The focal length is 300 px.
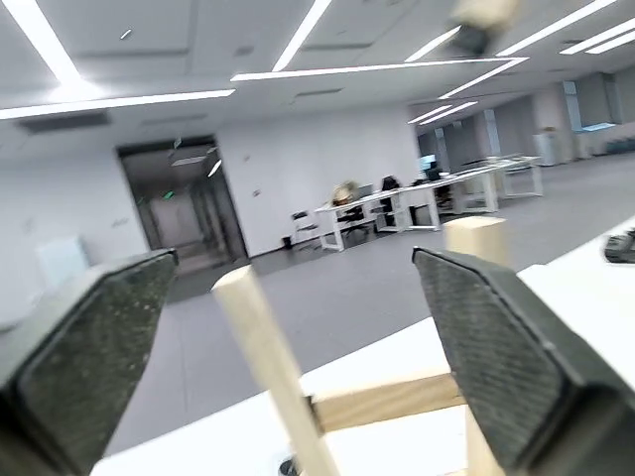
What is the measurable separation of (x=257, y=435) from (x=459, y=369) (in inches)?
14.45

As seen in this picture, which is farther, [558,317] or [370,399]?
[370,399]

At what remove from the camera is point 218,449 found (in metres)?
0.353

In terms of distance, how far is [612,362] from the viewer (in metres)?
0.386

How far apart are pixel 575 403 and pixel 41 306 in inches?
3.74

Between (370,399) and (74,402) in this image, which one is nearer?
(74,402)

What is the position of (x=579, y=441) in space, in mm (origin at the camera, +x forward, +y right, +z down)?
(46, 42, 30)

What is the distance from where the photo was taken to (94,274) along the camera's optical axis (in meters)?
0.069

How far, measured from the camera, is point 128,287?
0.071 metres

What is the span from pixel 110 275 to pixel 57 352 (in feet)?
0.066

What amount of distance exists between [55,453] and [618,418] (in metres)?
0.093

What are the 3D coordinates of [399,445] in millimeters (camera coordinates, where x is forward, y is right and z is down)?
(321, 95, 213)

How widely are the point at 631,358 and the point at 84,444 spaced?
57.8cm

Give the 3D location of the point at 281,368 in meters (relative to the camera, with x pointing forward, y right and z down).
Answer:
(0.183, -0.018, 0.075)

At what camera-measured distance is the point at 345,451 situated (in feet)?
1.061

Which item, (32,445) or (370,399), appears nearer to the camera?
(32,445)

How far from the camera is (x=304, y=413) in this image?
18.4cm

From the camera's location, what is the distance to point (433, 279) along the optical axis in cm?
8.6

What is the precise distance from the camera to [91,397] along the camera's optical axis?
0.207ft

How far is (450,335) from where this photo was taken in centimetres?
7.8
